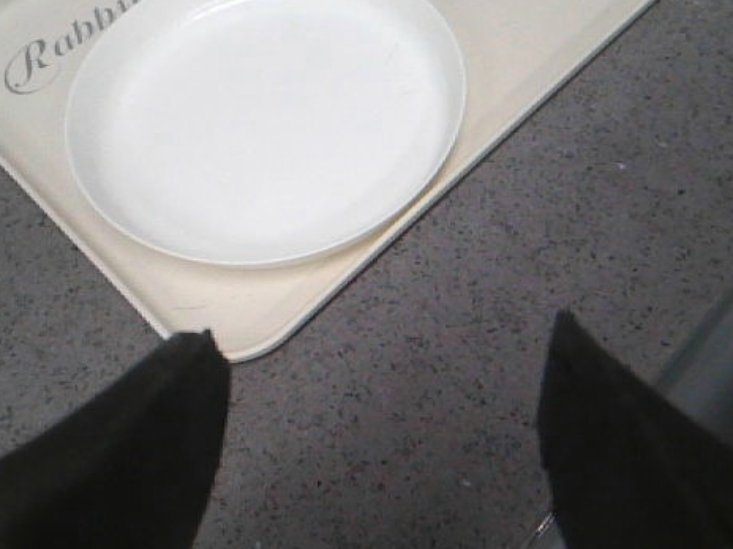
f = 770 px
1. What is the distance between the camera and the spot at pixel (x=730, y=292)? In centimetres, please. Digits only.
31.1
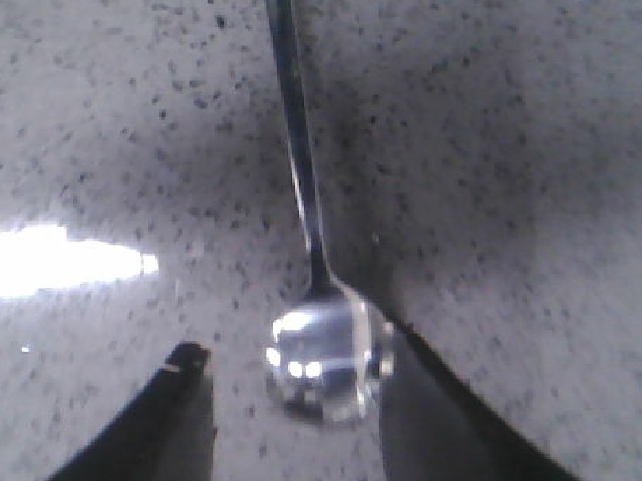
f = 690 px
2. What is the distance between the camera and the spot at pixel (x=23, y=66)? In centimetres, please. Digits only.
16.7
